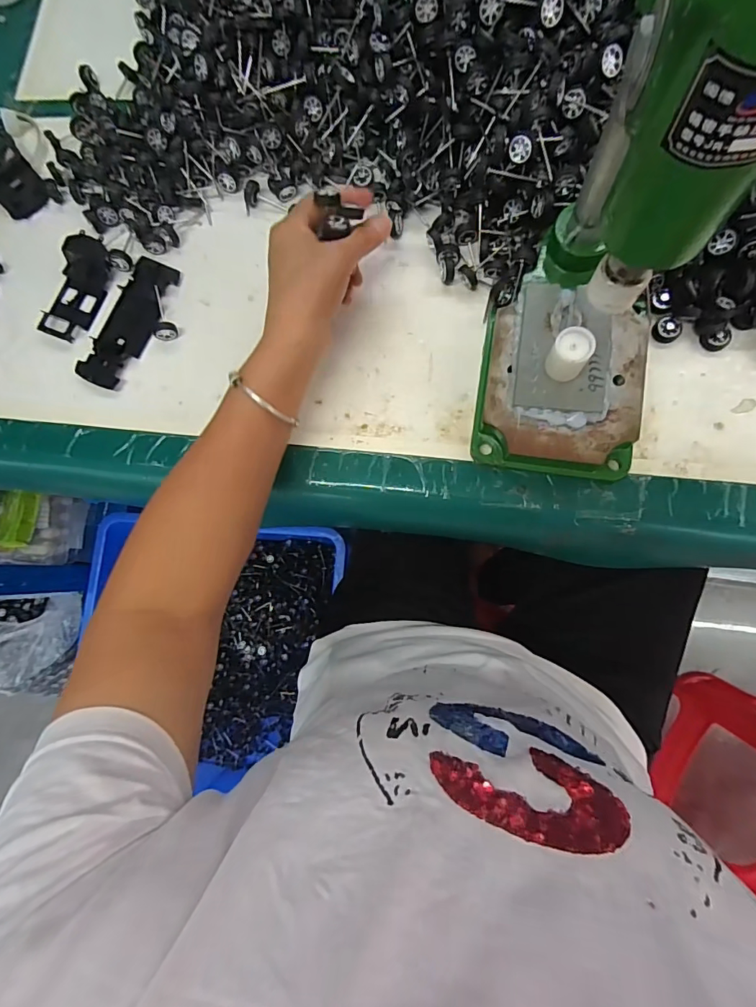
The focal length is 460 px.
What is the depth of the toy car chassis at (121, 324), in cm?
42.1
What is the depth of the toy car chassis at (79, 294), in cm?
42.9
